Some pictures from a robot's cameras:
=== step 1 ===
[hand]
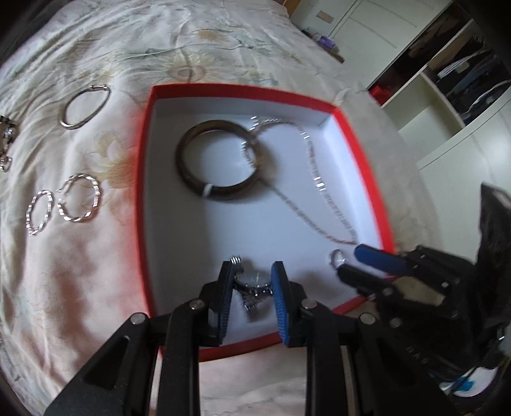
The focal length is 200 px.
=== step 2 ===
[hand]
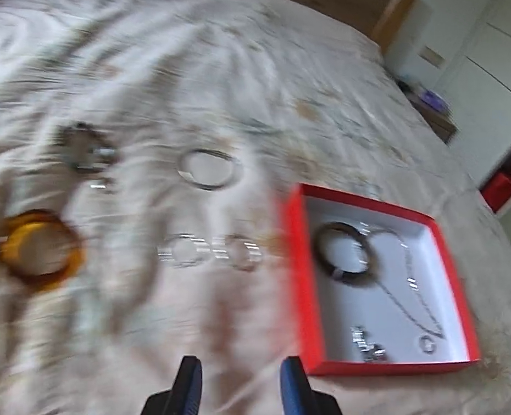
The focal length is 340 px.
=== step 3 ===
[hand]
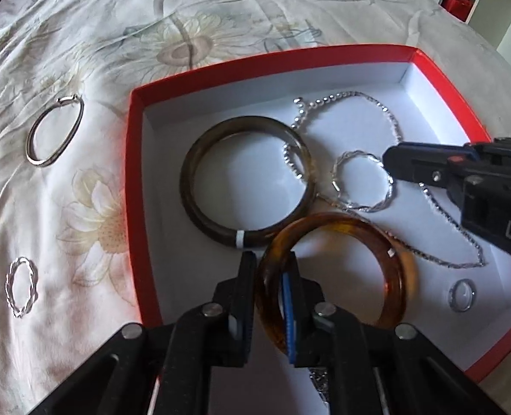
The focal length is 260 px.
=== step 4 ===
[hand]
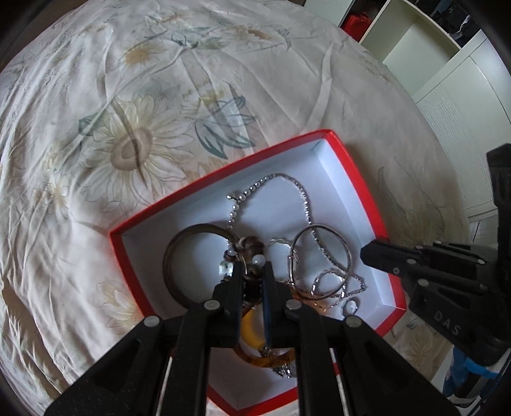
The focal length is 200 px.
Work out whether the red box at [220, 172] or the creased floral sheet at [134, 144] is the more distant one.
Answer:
the creased floral sheet
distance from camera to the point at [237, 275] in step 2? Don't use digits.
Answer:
thirty-one centimetres
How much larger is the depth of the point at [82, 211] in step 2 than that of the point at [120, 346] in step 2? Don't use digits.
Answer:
eight centimetres
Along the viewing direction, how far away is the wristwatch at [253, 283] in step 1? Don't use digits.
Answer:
twelve centimetres
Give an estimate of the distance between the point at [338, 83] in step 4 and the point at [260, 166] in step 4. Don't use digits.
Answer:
twenty centimetres
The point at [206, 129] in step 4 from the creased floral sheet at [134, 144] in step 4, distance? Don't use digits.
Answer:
eight centimetres
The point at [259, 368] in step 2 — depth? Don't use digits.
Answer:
twenty-five centimetres
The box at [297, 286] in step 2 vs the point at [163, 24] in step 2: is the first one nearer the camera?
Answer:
yes
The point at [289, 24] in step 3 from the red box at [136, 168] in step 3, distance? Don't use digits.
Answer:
twenty-one centimetres
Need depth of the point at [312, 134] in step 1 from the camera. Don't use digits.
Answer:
twenty-two centimetres
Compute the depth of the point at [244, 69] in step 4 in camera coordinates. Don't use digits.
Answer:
twenty centimetres
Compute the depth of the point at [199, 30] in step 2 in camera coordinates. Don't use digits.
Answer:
eighty-one centimetres
